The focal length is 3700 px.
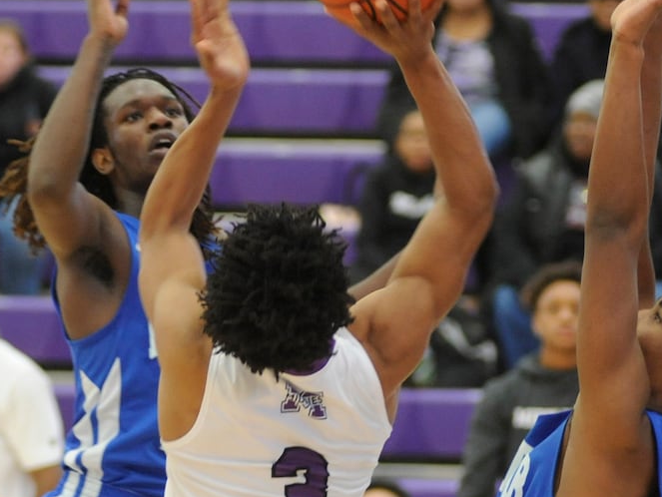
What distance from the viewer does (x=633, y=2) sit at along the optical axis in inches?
248

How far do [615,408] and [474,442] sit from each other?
6.21 metres

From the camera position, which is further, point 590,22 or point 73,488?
point 590,22

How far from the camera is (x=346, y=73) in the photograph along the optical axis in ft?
65.2

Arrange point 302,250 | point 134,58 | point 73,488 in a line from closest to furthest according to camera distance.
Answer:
point 302,250, point 73,488, point 134,58

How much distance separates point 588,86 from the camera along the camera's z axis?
1629 cm

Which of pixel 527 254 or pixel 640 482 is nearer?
pixel 640 482

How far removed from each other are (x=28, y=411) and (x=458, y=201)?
560 cm

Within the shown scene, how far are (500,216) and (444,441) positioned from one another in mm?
1007

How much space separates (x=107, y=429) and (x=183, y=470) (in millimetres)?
1255

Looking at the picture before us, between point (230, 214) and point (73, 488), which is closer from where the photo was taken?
point (73, 488)

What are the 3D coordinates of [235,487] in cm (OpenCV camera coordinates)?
(-16, 41, 635)

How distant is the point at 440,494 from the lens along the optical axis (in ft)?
49.6

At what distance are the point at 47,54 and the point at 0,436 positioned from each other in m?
7.89

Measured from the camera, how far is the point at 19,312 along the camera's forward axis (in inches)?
655

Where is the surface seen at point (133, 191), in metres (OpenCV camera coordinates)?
(-0.43, -0.12, 7.98)

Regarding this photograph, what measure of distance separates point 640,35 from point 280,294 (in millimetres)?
756

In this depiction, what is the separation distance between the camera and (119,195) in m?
8.05

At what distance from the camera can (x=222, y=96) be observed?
21.3 feet

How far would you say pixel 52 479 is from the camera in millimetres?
12335

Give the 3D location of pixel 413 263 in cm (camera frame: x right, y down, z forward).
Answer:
(15, 3, 679)

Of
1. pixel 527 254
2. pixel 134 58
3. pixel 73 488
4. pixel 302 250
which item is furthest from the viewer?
pixel 134 58

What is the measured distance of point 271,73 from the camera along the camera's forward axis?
776 inches
